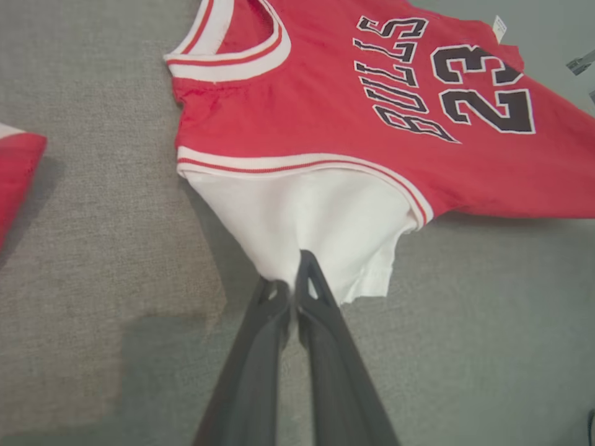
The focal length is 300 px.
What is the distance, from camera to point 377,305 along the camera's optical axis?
196 millimetres

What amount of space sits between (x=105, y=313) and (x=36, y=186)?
0.070 metres

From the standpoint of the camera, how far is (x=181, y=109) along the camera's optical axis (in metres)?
0.185

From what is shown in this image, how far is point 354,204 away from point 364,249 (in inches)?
0.94

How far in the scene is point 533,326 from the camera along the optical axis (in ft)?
0.868

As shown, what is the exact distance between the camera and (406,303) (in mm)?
206

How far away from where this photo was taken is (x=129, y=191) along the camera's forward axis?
0.157 m

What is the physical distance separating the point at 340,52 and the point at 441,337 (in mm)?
232

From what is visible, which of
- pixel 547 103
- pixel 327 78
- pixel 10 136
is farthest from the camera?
pixel 547 103

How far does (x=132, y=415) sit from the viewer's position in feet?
0.428

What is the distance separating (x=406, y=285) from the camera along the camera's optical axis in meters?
0.209

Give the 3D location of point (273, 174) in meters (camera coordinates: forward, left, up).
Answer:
(0.157, 0.013, 0.025)

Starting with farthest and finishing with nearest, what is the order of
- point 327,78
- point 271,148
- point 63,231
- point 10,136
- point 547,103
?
point 547,103, point 327,78, point 271,148, point 63,231, point 10,136

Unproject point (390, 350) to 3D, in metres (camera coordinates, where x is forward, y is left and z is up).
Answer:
(0.192, -0.060, -0.084)

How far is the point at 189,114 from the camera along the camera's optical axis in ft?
0.586

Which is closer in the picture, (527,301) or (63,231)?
(63,231)

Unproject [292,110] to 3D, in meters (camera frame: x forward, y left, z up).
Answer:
(0.198, 0.003, 0.072)

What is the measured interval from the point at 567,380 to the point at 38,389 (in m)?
0.410

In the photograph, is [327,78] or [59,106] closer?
[59,106]

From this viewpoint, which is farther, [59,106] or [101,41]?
[101,41]

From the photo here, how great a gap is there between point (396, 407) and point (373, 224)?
12.6cm

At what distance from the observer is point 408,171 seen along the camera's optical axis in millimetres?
194

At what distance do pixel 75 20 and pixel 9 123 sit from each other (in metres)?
0.083
